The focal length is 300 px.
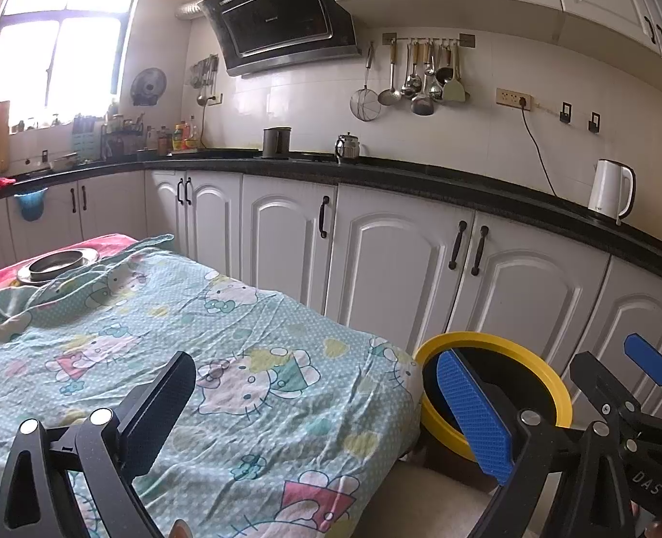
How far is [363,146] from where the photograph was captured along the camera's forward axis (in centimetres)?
132.5

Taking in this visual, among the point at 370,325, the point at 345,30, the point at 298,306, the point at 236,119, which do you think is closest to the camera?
the point at 298,306

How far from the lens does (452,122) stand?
1.084 meters

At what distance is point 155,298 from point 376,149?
1.197 metres

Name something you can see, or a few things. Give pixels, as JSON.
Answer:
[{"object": "patterned cloth", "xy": [168, 354]}, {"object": "metal dish", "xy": [58, 262]}]

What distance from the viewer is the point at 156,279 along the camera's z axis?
0.426m

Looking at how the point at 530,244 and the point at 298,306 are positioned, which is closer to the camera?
the point at 298,306

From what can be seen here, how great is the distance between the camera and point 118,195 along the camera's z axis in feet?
4.162

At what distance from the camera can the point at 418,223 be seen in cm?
74.9

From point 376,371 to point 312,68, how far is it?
1553 millimetres

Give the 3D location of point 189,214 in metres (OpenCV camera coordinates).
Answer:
(-0.645, -0.255, 1.240)

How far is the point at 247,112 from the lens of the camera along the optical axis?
1.607 metres

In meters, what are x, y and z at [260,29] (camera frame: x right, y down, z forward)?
(-0.360, -1.313, 1.197)

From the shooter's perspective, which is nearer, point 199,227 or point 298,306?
point 298,306

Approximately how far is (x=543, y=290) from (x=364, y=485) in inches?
26.61

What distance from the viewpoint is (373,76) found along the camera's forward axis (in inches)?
46.46

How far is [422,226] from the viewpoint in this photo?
0.743 m

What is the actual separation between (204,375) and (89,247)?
1.792ft
